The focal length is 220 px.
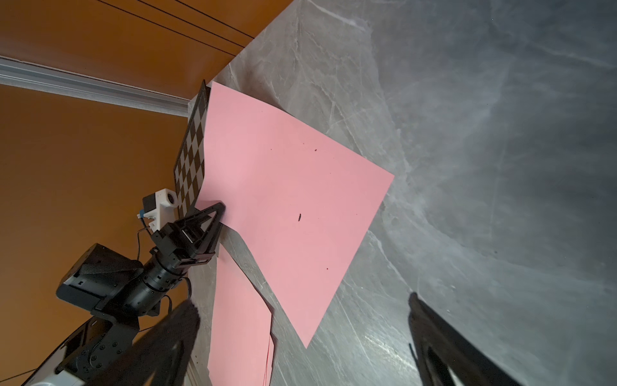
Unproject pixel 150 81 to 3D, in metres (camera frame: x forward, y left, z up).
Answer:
(0.537, 0.377, 0.248)

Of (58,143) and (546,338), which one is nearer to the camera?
(546,338)

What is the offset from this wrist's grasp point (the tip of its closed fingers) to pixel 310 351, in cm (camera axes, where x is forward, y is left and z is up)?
(15.0, -1.0, -12.2)

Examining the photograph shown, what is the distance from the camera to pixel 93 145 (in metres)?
0.552

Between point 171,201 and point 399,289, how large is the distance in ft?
1.292

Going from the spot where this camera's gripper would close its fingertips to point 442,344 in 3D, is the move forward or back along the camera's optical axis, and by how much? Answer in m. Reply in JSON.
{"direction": "back", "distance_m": 0.022}

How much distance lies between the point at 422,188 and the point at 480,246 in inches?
1.81

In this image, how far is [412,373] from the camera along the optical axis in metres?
0.161

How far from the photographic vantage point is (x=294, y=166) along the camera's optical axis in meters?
0.265

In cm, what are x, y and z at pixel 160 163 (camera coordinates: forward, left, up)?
(64.9, 42.3, 6.9)

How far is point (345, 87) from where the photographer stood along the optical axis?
0.206 meters

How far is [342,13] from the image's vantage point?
209mm

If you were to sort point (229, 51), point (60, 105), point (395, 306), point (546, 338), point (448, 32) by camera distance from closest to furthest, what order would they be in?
1. point (546, 338)
2. point (448, 32)
3. point (395, 306)
4. point (229, 51)
5. point (60, 105)

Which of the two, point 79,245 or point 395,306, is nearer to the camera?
point 395,306

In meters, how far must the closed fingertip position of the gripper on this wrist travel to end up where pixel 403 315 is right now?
0.113

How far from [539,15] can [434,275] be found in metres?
0.149

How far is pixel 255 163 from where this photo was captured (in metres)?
0.333

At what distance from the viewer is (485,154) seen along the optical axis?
129 mm

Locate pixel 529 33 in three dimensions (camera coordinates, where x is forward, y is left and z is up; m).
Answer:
(0.115, -0.122, 0.077)

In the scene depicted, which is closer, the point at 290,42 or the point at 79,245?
the point at 290,42

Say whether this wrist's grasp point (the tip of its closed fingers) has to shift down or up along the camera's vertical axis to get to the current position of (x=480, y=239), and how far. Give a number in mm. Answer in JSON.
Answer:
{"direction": "up", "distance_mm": 22}

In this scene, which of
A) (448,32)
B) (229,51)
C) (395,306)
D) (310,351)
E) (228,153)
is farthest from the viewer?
(229,51)

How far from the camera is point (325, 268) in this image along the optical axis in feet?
0.745

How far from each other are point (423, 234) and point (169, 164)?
71.5 cm

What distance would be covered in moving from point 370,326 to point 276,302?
5.79 inches

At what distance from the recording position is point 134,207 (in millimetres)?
612

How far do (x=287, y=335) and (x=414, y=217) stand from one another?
22.0cm
